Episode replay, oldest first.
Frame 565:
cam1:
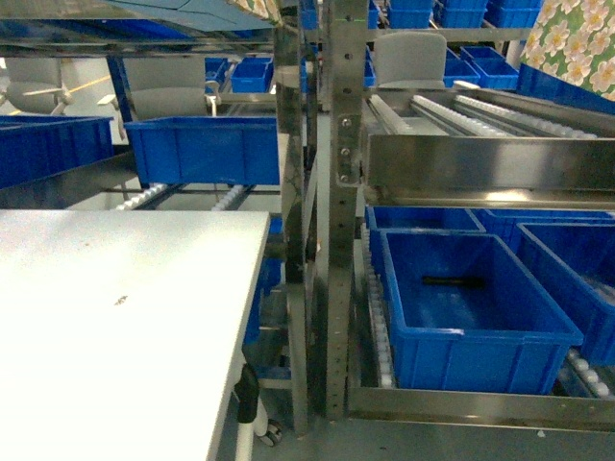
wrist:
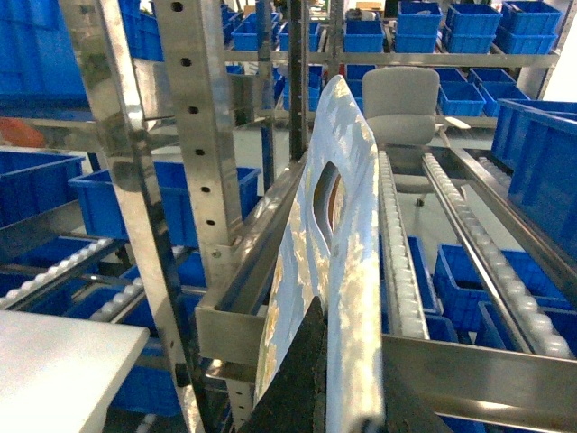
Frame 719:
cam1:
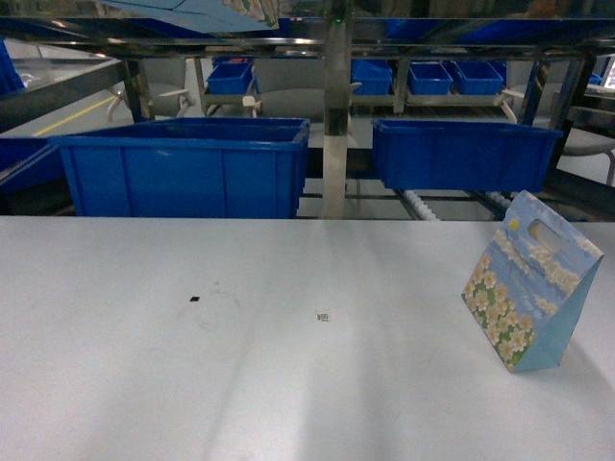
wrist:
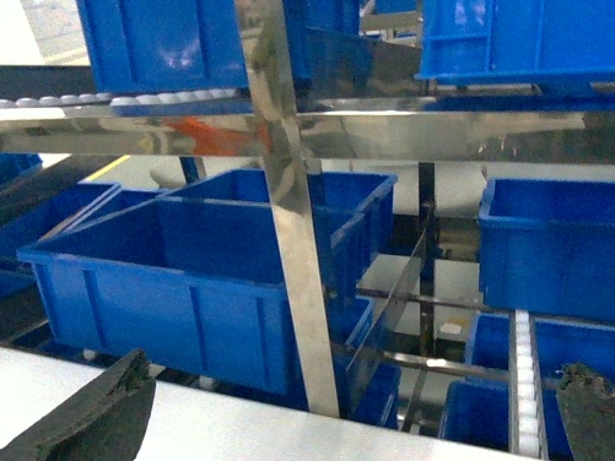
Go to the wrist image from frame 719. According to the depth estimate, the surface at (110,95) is 796 millimetres from the camera.
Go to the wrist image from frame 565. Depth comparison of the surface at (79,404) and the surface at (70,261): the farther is the surface at (70,261).
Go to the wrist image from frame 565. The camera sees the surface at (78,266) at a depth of 951 millimetres.
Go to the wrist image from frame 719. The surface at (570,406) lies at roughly 94 millimetres from the camera.
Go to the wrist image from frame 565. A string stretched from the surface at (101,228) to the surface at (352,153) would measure 1110 millimetres.
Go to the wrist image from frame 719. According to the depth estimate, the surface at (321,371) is 515 millimetres from the camera.
